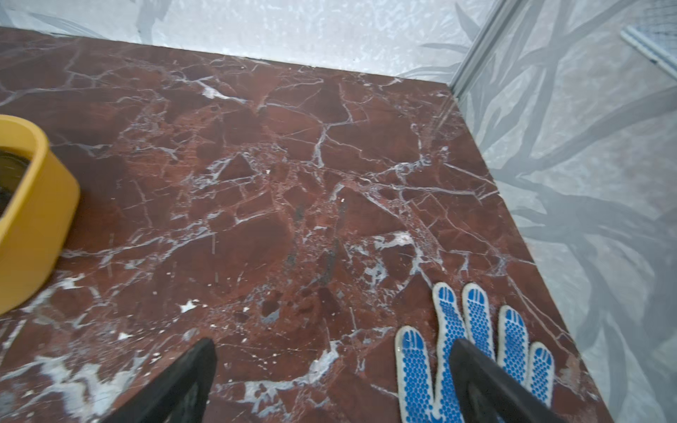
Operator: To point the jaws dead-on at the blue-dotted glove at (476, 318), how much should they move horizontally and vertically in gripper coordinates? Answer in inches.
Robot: right 6.0 / down 4.6
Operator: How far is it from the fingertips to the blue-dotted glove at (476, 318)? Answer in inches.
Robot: 8.8
